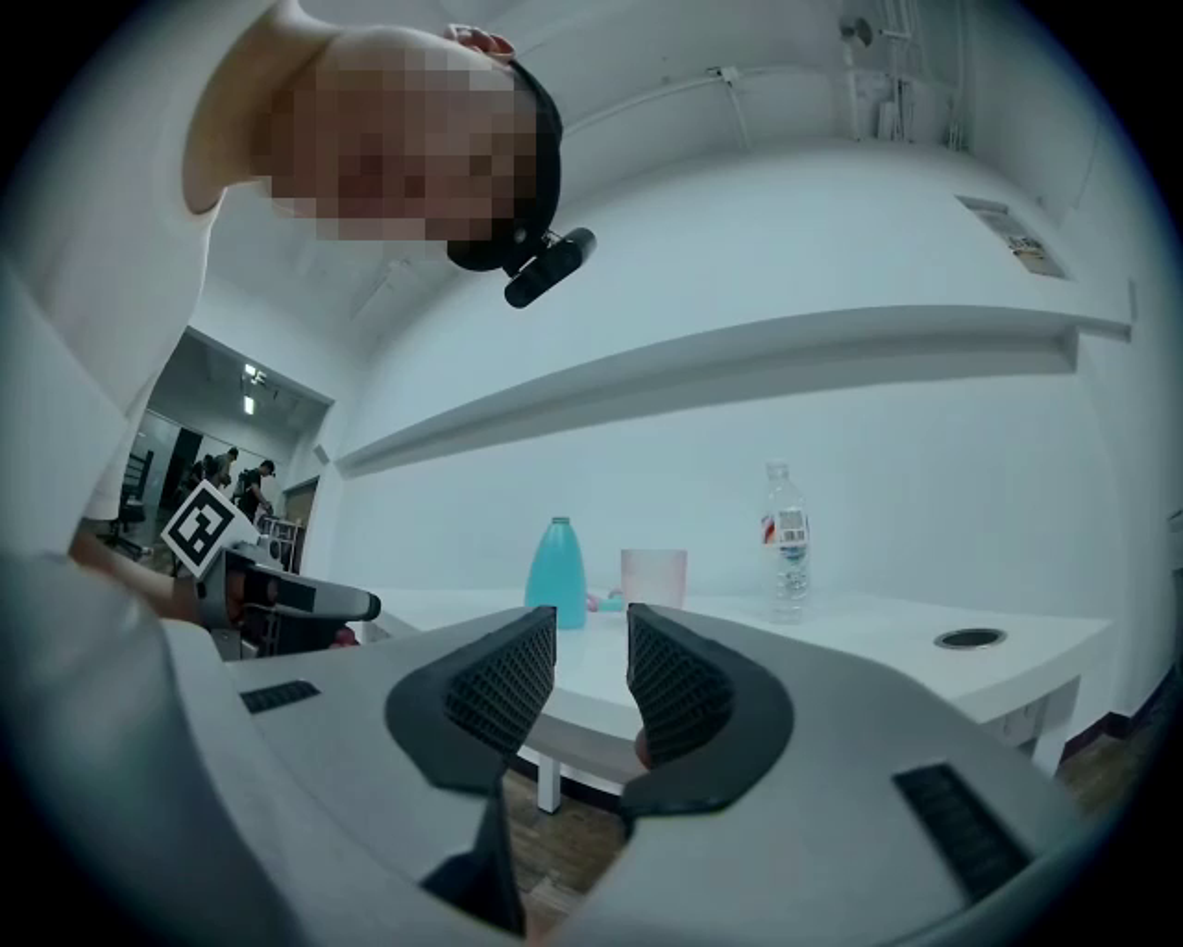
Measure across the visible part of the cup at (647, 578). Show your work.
Physical size ≈ 7.0 cm
Edges: (621, 578), (686, 578)
Apparent size = 686 - 621 = 65 px
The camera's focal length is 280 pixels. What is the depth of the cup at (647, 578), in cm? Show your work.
Distance from the camera = focal length · physical size / apparent size = 280 · 7.0 / 65 = 30.2 cm
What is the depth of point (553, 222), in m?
1.558
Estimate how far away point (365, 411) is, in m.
2.205
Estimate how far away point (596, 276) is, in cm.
110.1
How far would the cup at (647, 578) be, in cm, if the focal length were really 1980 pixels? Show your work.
Distance from the camera = focal length · physical size / apparent size = 1980 · 7.0 / 65 = 213.2 cm
